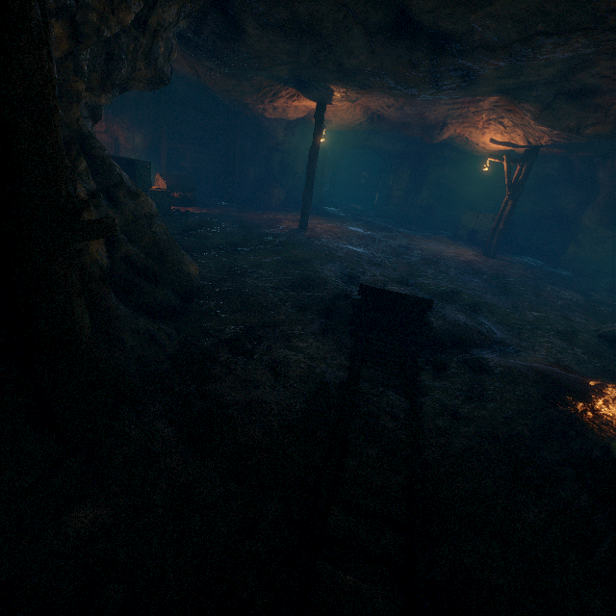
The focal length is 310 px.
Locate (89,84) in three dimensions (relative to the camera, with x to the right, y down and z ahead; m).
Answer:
(-3.40, -3.49, 4.80)

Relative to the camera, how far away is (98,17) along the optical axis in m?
3.51

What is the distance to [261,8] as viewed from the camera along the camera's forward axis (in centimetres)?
550

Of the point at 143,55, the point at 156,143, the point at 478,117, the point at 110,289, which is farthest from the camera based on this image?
the point at 156,143

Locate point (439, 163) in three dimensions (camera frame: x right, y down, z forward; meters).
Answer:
(8.74, -9.64, 20.50)

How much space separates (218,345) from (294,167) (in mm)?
18812

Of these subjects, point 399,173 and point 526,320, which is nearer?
point 526,320

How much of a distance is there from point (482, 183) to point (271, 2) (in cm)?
1966

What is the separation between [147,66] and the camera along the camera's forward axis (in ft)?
17.7

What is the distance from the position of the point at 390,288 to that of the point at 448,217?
17144 millimetres

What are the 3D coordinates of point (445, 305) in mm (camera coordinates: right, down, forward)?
(3117, -55, 7000)

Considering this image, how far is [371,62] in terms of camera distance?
21.6 ft

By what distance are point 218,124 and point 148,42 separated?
41.7 feet

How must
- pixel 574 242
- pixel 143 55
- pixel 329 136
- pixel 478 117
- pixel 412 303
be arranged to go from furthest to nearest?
pixel 329 136, pixel 574 242, pixel 478 117, pixel 143 55, pixel 412 303

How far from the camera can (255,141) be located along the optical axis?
57.8ft

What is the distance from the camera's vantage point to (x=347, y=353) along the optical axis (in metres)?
4.47

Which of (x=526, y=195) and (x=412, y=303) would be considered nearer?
(x=412, y=303)

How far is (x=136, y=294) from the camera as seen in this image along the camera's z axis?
4.32 meters

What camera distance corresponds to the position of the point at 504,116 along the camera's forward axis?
1112 centimetres

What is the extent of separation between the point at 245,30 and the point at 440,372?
7.58 meters

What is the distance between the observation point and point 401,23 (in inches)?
215

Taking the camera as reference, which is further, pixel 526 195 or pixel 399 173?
pixel 399 173

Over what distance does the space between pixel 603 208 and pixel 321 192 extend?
1601 cm
